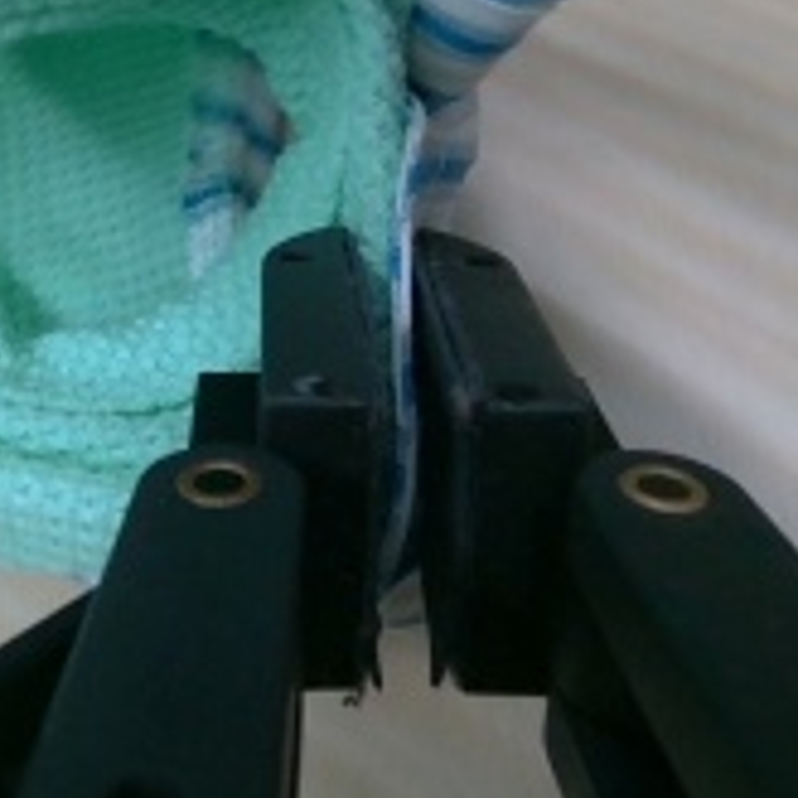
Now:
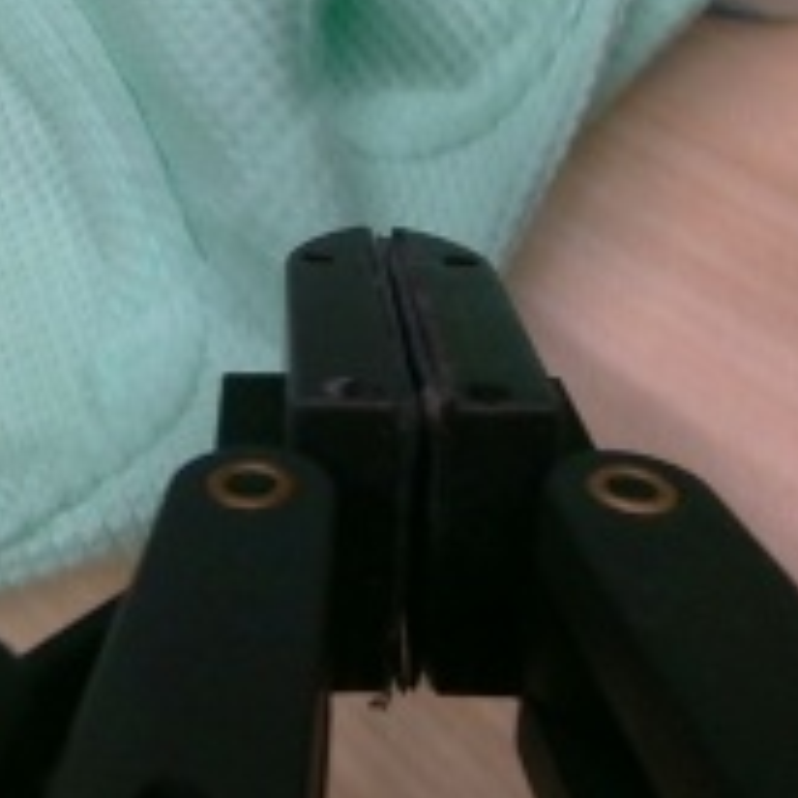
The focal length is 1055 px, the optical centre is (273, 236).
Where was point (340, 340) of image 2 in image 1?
on the gripper
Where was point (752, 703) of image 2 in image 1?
on the gripper
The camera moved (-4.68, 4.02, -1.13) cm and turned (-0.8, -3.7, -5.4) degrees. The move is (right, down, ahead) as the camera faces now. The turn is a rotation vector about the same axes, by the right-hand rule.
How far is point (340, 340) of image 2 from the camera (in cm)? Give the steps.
Same point in image 1: it moves with the camera, so can't triangulate
Depth ~ 8.1 cm
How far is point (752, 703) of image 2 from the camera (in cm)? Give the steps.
Same point in image 1: it moves with the camera, so can't triangulate
Depth ~ 5.2 cm
